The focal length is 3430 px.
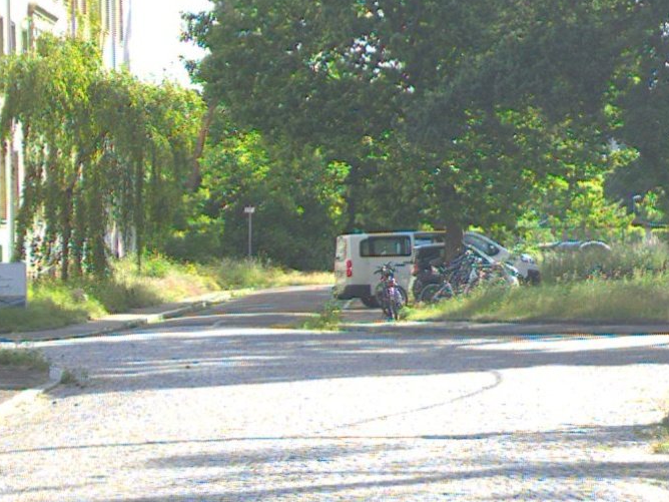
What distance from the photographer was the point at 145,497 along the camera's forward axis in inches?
800

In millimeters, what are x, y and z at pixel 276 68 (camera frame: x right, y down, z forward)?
(-1288, -4040, 76734)

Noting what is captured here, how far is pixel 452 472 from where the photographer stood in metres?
21.9

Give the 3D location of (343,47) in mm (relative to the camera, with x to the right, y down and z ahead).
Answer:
(191, -4696, 79967)

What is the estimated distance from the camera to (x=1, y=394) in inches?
1367

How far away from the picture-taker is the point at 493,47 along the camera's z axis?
7492 cm

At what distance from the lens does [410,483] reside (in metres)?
20.9

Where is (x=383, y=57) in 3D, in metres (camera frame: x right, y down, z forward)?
(1.08, -4.20, 75.21)

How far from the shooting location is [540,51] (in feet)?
203

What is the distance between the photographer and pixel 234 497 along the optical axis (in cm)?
2015

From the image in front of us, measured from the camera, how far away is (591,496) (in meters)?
20.0

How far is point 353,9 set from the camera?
7491 centimetres
